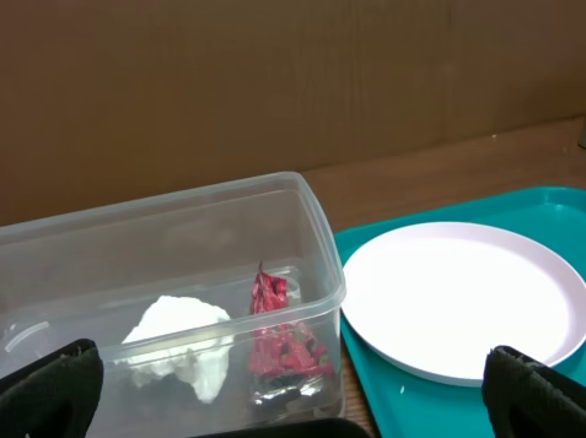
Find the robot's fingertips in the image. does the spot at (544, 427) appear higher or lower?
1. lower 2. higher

1.

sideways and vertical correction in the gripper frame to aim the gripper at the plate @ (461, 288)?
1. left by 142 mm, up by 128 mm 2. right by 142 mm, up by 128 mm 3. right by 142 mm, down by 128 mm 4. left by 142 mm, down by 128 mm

3.

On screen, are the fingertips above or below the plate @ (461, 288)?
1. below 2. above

1.

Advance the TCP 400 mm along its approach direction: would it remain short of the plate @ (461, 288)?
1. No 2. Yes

1.

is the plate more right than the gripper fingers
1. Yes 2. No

1.

